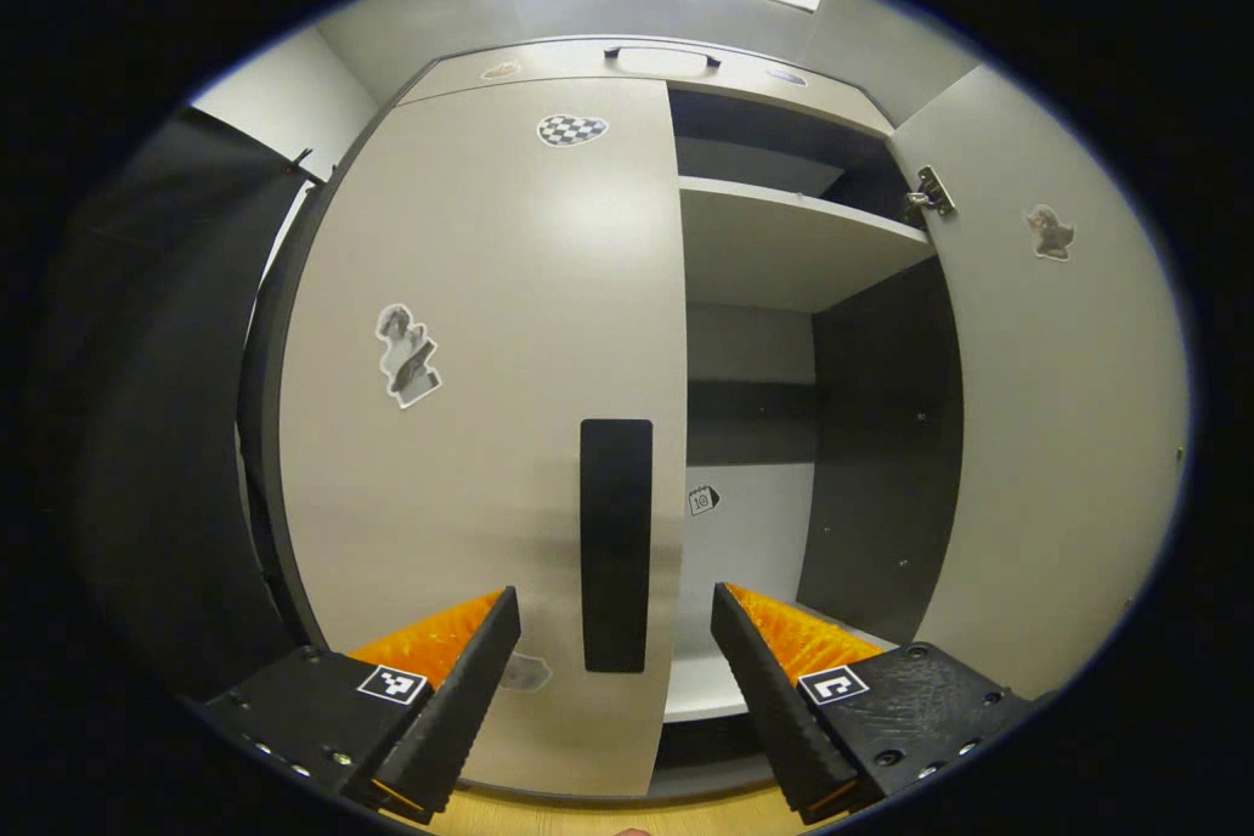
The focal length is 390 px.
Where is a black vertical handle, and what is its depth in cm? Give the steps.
Location: (615, 546)
Edge pixels: (580, 545), (650, 547)
Size in the image = √((650 - 580)² + (547 - 545)²) = 70 px
True size ≈ 2.9 cm
Distance from the camera = focal length · true size / size in the image = 390 · 2.9 / 70 = 16.2 cm
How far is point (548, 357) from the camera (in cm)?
18.5
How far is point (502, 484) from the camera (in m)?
0.183
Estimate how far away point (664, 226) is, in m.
0.191
